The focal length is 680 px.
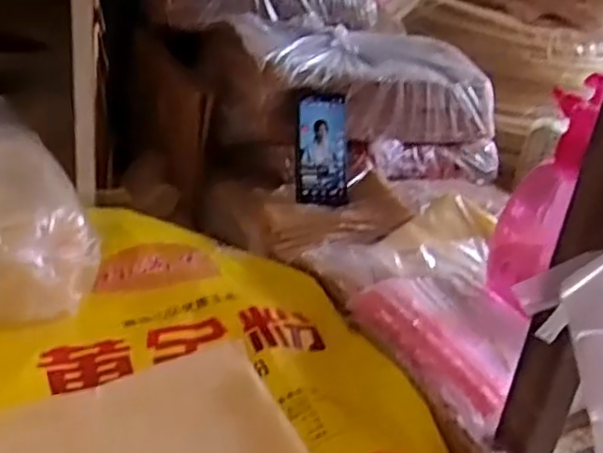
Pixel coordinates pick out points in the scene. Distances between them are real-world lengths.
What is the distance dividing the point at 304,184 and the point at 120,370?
388 millimetres

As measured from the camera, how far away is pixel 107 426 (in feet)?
1.810

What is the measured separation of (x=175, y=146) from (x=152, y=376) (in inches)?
18.29

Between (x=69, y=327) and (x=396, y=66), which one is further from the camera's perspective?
(x=396, y=66)

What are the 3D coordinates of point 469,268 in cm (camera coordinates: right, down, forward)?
(20.9, 5.2, 84.2)

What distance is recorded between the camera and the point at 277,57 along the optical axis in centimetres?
97.7

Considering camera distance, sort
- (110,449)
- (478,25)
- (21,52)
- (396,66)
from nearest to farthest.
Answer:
1. (110,449)
2. (396,66)
3. (21,52)
4. (478,25)

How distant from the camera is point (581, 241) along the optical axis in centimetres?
47.9

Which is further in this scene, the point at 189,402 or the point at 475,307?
the point at 475,307

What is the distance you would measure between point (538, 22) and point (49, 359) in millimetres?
1252

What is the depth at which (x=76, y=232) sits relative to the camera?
0.675 meters

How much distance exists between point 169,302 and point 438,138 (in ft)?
1.801

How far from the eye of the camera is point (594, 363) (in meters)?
0.442

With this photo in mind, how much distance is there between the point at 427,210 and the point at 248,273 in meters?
0.267

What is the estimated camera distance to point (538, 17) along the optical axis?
4.798ft

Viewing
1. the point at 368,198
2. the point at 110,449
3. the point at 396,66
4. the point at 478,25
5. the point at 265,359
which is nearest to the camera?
the point at 110,449

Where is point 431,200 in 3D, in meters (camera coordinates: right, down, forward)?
(0.177, -0.035, 0.925)

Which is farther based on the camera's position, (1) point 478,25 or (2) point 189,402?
(1) point 478,25

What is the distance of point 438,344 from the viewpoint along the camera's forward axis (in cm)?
64.9

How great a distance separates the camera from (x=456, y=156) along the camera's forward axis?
1115 millimetres

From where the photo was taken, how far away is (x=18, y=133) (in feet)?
2.459

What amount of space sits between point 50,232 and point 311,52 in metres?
0.547

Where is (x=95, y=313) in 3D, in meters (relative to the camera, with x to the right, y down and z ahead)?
(-0.213, 0.090, 0.701)
